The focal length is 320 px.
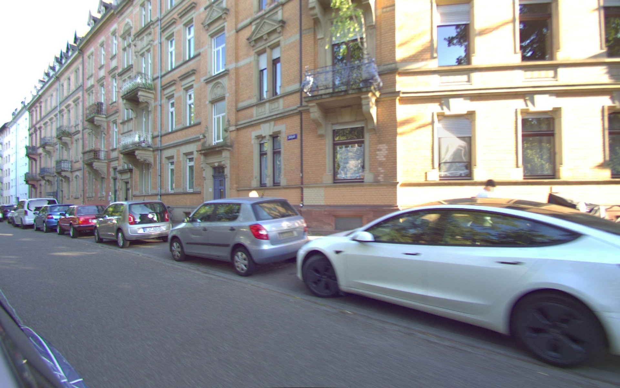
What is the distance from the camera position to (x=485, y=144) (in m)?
10.3

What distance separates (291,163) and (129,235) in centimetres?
605

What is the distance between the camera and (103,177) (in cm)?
2676

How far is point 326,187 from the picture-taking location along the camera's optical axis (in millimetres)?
11586

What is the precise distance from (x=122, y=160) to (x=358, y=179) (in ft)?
57.5

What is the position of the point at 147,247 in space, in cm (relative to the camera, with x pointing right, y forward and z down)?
(-496, 1015, 167)

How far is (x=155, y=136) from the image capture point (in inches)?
807

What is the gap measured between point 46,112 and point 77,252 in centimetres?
4543

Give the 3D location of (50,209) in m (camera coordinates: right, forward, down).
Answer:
(-13.39, 16.94, 0.86)

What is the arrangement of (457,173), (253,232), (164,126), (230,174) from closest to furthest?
(253,232) < (457,173) < (230,174) < (164,126)

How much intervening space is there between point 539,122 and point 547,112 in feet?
1.55

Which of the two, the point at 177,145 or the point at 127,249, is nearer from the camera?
the point at 127,249

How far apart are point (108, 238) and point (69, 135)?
101ft

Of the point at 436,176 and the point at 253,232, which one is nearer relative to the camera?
the point at 253,232

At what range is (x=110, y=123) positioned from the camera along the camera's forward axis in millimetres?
26319

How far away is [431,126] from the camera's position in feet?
34.5

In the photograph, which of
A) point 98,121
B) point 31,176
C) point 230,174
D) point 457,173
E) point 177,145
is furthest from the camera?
point 31,176

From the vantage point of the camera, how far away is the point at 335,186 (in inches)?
451

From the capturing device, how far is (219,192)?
16.1 meters

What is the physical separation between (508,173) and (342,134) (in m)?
6.49

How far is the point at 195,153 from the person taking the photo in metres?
17.5

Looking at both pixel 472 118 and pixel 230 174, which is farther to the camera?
pixel 230 174

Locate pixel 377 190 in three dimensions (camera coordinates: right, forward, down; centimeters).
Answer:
(242, 1080, -8)
